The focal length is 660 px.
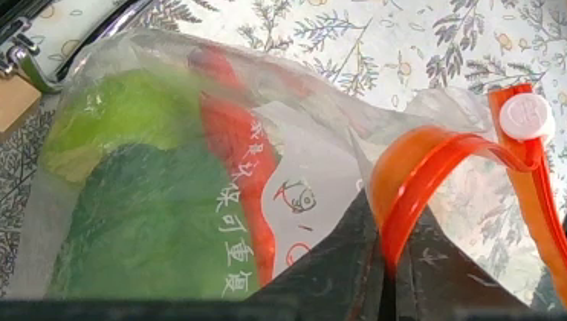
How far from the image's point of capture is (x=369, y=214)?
121mm

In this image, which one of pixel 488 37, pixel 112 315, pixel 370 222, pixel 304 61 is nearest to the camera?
pixel 112 315

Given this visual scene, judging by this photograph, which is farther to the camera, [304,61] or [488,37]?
[488,37]

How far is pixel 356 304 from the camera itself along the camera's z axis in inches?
3.16

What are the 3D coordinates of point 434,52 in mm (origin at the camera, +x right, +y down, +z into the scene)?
(107, -76, 452)

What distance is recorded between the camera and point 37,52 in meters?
0.324

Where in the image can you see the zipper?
(546, 207)

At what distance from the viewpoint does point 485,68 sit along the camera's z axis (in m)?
0.468

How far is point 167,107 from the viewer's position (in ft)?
0.925

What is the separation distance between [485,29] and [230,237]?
31.1 centimetres

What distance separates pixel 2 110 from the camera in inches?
12.56

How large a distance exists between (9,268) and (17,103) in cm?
7.6

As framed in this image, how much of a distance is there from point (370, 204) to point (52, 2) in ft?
0.947

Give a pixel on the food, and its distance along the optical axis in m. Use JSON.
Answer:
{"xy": [149, 184], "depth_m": 0.260}

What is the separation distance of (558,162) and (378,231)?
16.27 inches

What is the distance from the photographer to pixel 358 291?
0.281ft

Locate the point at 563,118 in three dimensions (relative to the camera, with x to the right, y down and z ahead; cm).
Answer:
(22.0, -3.2, 48.9)

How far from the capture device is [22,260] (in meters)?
0.323
